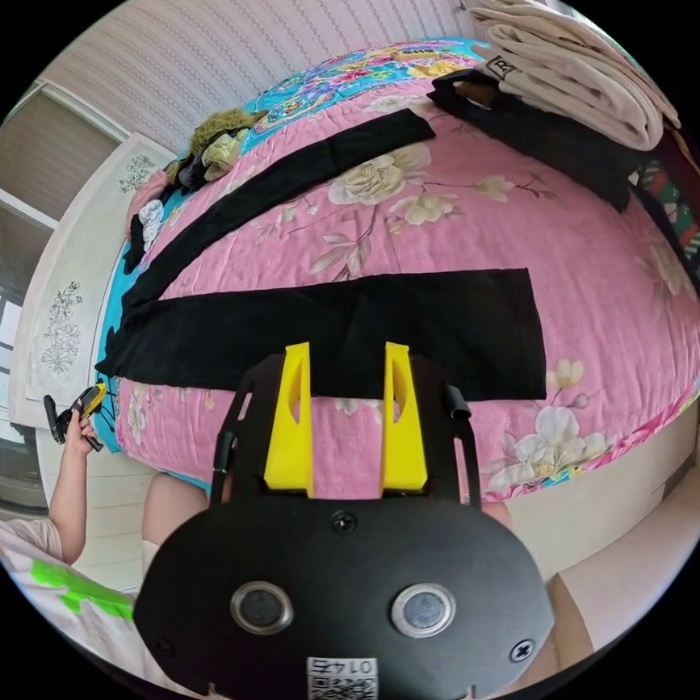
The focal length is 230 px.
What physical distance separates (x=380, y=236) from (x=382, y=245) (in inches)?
0.68

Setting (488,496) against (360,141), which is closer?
(488,496)

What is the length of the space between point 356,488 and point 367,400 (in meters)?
0.11

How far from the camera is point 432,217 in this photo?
0.903ft

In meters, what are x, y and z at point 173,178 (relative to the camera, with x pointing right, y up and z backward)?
(-0.904, 0.887, -0.736)

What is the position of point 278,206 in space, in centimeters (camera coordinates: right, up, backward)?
(-15.6, 31.6, -42.5)

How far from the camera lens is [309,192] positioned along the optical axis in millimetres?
401

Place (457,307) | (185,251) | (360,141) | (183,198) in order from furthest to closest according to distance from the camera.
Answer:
(183,198)
(185,251)
(360,141)
(457,307)

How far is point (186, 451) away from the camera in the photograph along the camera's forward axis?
366 mm

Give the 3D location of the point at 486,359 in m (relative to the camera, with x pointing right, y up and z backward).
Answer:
(0.145, -0.011, -0.217)

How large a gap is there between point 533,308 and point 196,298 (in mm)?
576

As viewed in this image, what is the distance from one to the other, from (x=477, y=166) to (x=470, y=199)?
9.1 cm

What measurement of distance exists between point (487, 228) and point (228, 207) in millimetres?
569

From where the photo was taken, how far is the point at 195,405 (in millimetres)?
367

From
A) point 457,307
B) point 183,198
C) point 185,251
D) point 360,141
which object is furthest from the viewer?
point 183,198

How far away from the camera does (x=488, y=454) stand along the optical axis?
0.20 meters

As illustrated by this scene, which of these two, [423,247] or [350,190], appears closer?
[423,247]

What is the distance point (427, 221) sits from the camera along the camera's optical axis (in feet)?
0.91

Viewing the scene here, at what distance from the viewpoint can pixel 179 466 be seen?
37.9 cm

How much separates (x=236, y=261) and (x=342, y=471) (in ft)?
1.41

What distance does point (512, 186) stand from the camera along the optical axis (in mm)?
237

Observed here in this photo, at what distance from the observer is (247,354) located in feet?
1.08
